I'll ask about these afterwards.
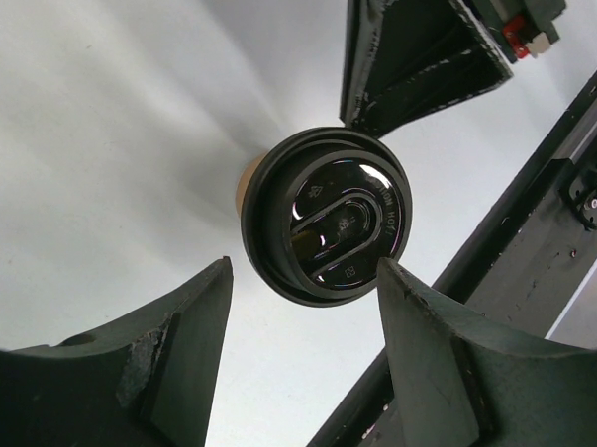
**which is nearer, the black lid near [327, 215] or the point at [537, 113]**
black lid near [327, 215]

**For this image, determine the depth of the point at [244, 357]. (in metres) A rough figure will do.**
0.28

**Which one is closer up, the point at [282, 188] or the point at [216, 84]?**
point at [282, 188]

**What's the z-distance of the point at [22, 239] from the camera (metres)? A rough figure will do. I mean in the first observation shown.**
0.22

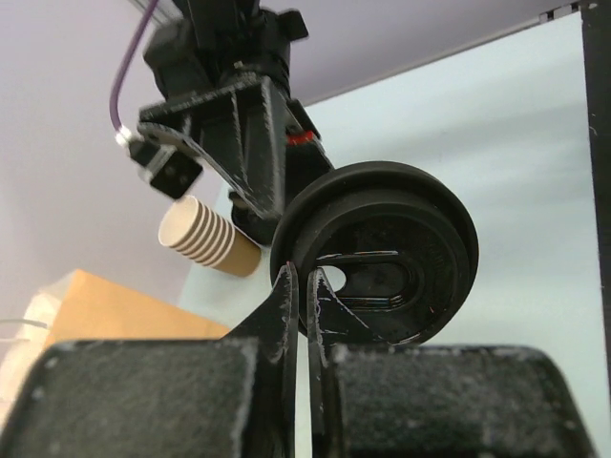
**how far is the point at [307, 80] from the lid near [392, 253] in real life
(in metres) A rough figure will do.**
0.79

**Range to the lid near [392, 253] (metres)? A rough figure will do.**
0.14

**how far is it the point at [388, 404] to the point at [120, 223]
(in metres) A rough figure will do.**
0.76

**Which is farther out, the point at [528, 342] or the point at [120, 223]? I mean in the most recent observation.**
point at [120, 223]

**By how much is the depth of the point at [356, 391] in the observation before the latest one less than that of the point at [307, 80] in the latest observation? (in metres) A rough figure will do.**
0.52

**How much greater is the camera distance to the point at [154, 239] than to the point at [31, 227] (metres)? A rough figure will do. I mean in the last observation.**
0.16

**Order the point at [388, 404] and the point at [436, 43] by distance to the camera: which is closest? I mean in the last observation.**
point at [388, 404]

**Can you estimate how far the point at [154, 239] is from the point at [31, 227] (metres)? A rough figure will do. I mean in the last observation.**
0.21

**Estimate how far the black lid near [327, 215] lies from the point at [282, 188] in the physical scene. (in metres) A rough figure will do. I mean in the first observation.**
0.02

